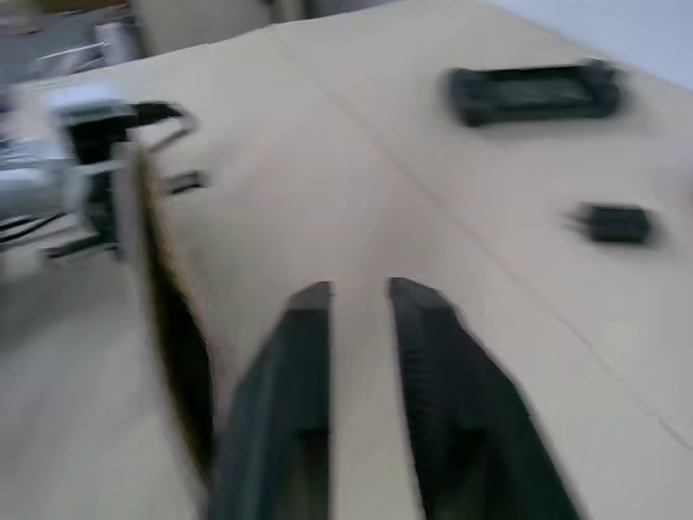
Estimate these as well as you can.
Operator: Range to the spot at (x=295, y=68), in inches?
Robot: Approximately 26.5 inches.
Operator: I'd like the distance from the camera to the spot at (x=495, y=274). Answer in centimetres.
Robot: Approximately 36.6 centimetres.
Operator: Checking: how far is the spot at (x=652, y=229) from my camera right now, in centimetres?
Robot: Approximately 38.3 centimetres.
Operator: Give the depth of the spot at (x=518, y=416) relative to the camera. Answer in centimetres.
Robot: Approximately 6.3 centimetres.
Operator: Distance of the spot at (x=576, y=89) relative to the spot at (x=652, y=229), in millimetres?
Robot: Approximately 226 millimetres.
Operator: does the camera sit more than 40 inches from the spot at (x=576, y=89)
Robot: No.
